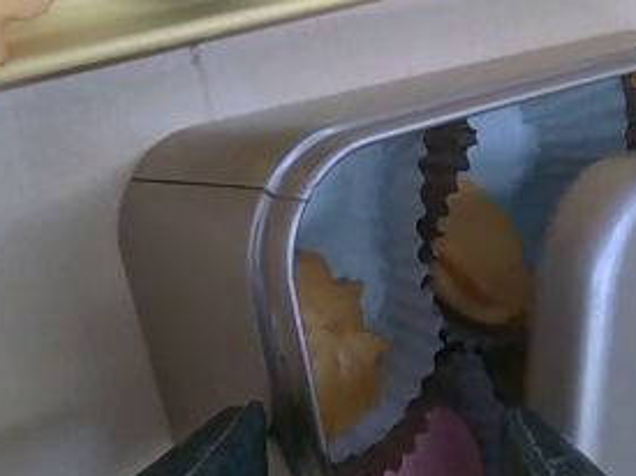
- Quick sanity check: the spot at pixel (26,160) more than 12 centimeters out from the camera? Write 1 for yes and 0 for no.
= 1
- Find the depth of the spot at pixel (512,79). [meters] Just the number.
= 0.171
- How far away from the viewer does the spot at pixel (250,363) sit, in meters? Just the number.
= 0.151
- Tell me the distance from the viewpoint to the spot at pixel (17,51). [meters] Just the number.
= 0.161
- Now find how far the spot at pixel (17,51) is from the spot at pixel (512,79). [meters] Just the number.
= 0.087
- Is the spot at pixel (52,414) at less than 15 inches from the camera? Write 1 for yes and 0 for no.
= 1
